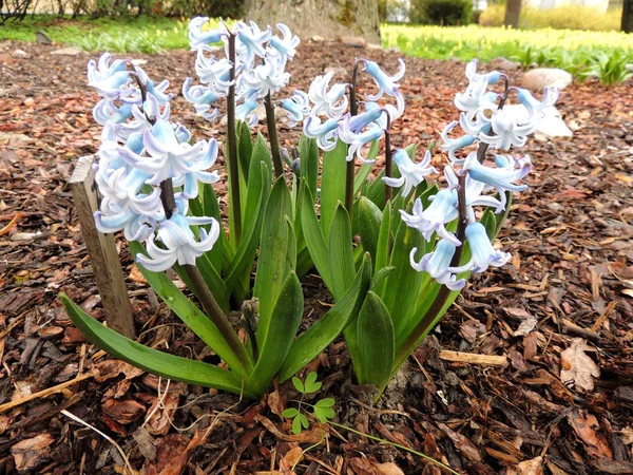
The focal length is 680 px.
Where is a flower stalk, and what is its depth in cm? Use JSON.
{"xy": [233, 143], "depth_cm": 43.8}
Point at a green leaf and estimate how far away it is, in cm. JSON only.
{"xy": [154, 355], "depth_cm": 35.3}
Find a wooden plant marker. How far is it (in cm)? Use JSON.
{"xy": [100, 250], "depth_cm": 37.7}
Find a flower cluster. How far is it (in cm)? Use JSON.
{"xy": [476, 176], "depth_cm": 30.6}
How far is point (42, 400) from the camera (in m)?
0.396
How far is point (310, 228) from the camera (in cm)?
41.1
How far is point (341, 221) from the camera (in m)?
0.378
